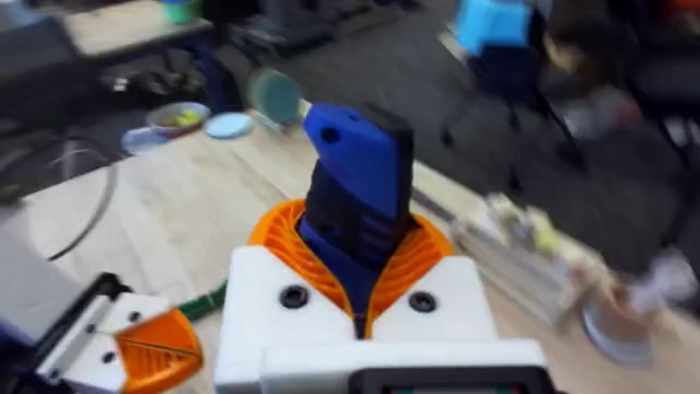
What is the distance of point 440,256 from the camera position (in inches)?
6.21

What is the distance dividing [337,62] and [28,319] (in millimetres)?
3651

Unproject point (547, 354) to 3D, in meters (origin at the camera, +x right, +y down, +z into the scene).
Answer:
(0.246, 0.208, 0.511)

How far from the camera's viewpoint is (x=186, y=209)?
0.777 m

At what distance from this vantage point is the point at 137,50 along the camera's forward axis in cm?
197.1

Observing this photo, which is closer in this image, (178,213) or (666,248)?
(178,213)

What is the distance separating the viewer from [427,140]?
8.447 ft

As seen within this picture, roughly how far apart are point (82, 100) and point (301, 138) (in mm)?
2222

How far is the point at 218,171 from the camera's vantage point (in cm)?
87.6

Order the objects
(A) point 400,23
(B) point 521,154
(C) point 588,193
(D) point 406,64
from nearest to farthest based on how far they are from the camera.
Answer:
(C) point 588,193, (B) point 521,154, (D) point 406,64, (A) point 400,23

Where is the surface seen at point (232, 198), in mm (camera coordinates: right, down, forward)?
(-244, 15, 798)

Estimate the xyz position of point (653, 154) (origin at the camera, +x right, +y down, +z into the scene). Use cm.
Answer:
(173.9, -21.1, 232.5)

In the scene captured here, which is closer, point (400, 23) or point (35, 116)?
point (35, 116)

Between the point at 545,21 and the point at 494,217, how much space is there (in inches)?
58.19

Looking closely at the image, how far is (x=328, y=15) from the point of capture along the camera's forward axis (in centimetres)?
414.3

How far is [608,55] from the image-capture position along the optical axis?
8.224 ft

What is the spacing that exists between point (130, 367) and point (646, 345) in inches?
22.41

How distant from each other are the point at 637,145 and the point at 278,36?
2968 millimetres

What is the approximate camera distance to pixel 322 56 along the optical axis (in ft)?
12.730

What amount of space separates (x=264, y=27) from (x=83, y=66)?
2.232 metres

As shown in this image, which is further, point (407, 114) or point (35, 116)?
point (407, 114)

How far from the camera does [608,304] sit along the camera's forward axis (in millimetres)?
490

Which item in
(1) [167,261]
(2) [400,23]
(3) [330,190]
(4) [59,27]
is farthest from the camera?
(2) [400,23]
